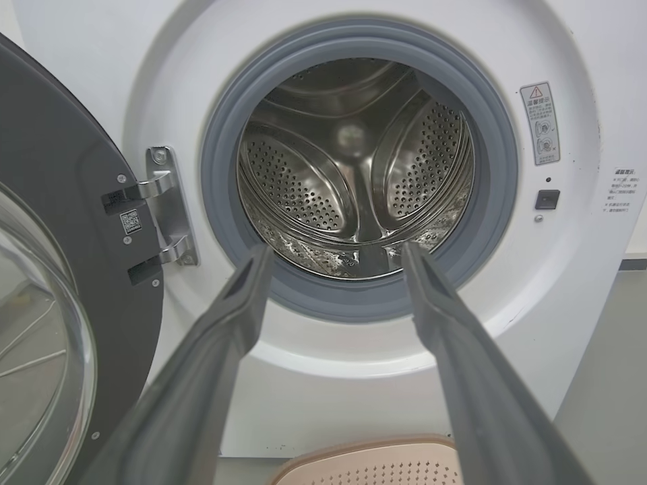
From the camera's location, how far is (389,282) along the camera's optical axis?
47.0cm

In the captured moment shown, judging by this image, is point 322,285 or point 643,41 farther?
point 322,285

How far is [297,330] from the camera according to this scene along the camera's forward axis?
17.98 inches

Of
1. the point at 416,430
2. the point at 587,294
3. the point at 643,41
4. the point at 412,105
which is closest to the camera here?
the point at 643,41

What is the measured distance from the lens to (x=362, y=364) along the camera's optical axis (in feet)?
1.539

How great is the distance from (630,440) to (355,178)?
74.3 centimetres

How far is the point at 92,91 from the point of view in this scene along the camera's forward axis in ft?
1.025

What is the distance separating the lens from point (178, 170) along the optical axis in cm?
36.2

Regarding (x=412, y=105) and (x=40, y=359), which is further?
(x=412, y=105)

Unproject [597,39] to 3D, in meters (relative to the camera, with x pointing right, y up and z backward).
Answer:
(0.235, 0.175, -0.256)

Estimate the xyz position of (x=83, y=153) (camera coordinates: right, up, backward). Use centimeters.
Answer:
(-19.5, 7.2, -27.6)

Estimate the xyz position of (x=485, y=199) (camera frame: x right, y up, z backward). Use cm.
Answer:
(18.2, 4.8, -36.0)

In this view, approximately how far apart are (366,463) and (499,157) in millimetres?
440

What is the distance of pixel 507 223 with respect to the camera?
14.43 inches

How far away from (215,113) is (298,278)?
239 mm

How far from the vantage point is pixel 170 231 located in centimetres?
39.3

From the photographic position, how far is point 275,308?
1.452 feet

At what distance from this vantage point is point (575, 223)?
343 millimetres

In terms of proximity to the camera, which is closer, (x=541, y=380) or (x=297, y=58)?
(x=297, y=58)

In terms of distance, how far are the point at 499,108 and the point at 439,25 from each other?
0.096m

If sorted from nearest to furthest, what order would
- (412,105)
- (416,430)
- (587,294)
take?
(587,294) < (416,430) < (412,105)

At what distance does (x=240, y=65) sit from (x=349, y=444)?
485 millimetres

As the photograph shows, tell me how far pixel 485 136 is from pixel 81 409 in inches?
16.13
